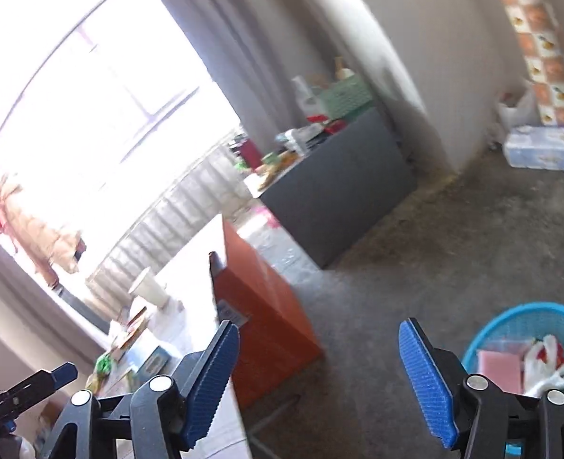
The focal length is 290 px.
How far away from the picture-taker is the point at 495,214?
75.8 centimetres

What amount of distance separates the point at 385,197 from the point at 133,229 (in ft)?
6.602

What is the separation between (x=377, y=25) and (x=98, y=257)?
259.3 centimetres

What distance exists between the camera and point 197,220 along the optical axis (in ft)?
7.676

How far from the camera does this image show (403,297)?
0.798 metres

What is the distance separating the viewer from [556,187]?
2.060 ft

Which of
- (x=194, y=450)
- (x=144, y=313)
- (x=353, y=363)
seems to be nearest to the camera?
(x=194, y=450)

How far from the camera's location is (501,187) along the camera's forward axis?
81.2cm

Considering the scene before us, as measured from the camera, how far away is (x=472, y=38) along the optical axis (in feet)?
2.689

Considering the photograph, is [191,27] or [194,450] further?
[191,27]

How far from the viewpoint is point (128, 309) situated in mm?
2251

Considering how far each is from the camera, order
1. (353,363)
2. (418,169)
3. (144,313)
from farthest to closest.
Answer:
(418,169) > (353,363) > (144,313)

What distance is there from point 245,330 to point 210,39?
1117mm

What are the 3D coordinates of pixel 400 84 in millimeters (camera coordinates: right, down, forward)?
(426, -560, 935)

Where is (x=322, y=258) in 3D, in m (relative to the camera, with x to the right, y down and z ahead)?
(0.161, 0.115, 1.144)

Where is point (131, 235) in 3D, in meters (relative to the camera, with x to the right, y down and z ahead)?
(-1.282, 0.027, 2.243)

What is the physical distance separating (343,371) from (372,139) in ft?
2.620

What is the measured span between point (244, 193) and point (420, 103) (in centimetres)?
165.6

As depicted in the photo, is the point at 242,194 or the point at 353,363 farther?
the point at 242,194

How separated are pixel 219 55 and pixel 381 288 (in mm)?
1109

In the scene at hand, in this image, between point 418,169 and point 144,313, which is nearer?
point 144,313

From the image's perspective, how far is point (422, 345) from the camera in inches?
3.19

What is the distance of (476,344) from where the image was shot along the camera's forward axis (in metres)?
0.365
